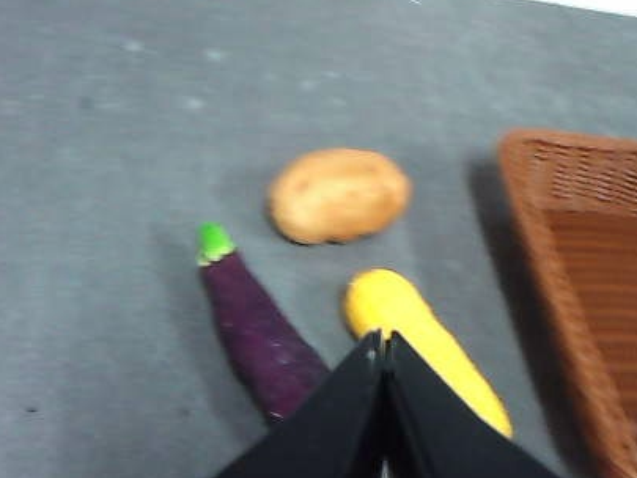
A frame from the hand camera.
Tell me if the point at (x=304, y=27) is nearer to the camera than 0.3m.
no
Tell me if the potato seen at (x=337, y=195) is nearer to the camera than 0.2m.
no
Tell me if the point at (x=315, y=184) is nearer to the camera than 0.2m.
no
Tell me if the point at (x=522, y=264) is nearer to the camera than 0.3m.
no
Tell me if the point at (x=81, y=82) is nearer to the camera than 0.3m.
no
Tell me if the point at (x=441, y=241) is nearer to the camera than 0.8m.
yes
